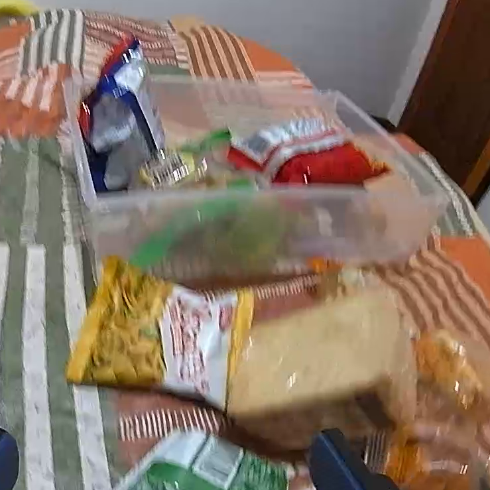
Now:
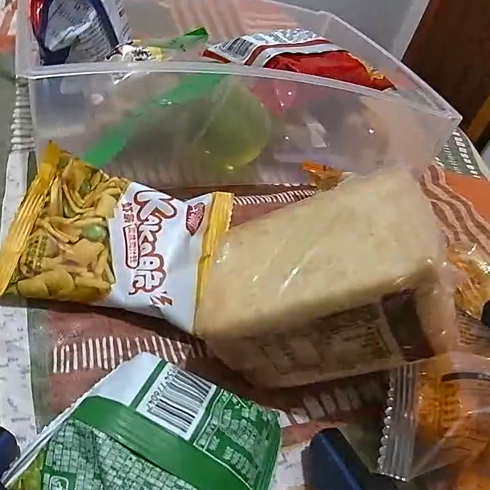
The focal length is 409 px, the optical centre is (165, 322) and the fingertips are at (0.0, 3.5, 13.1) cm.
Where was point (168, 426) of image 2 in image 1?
[212, 480]
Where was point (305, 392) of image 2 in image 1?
[306, 451]
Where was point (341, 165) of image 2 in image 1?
[344, 250]
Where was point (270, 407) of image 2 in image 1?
[281, 461]
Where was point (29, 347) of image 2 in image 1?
[101, 420]
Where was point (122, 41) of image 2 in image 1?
[158, 143]
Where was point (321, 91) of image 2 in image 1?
[327, 198]
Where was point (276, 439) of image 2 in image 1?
[283, 487]
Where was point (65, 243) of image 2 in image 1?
[127, 340]
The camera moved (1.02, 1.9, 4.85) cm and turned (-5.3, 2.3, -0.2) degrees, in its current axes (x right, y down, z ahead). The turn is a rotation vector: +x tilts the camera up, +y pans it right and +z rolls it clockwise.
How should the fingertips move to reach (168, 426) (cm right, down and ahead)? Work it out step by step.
Match in image 1: (212, 480)
Lens distortion: too large to triangulate
Depth ≈ 9.7 cm
Right of the camera = (x − centre x) × depth / focal length = (168 − 165) × 9.7 / 409 = 0.1 cm
Down from the camera = (y − centre y) × depth / focal length = (426 − 322) × 9.7 / 409 = 2.5 cm
Offset = (right, down, depth) − fingertips = (0.1, 2.5, 9.7) − (0.0, 3.5, 13.1) = (0.1, -1.0, -3.4) cm
Would the fingertips close on that exact spot? no
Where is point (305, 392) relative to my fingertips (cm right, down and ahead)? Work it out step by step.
Match in image 1: (306, 451)
Lens distortion: too large to triangulate
Depth ≈ 13.4 cm
Right of the camera ≈ 4.8 cm
Down from the camera ≈ 2.4 cm
Offset = (right, down, depth) − fingertips = (4.8, 2.4, 13.4) − (0.0, 3.5, 13.1) = (4.8, -1.1, 0.3) cm
Would the fingertips close on that exact spot? maybe
